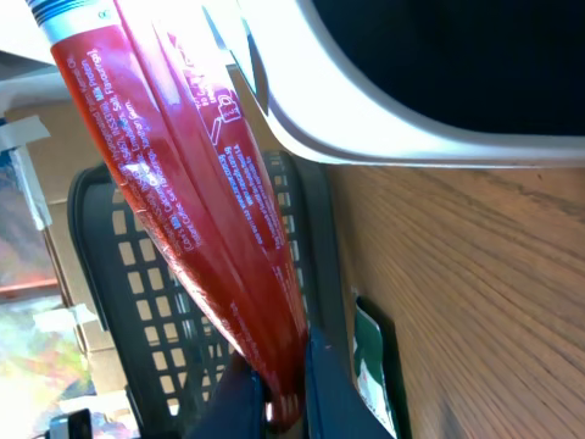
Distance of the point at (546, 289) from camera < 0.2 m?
yes
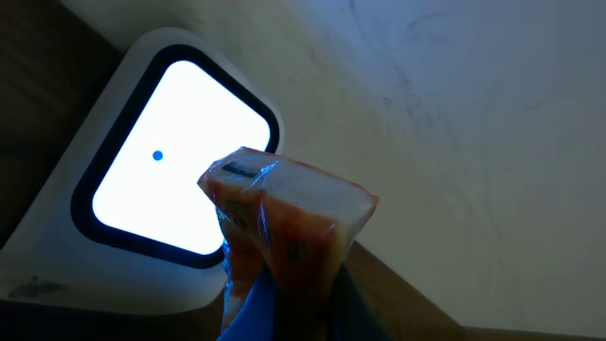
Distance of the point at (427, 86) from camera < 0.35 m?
yes
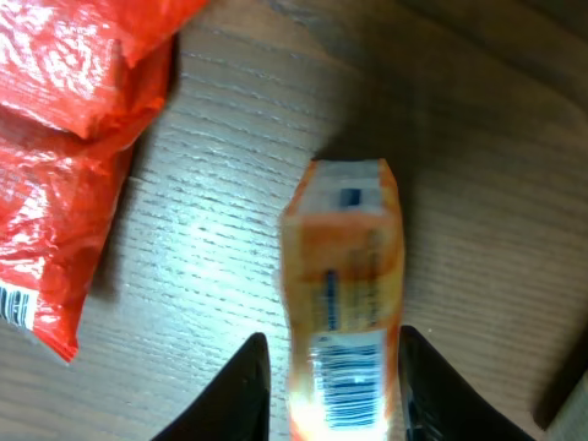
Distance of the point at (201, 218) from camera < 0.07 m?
no
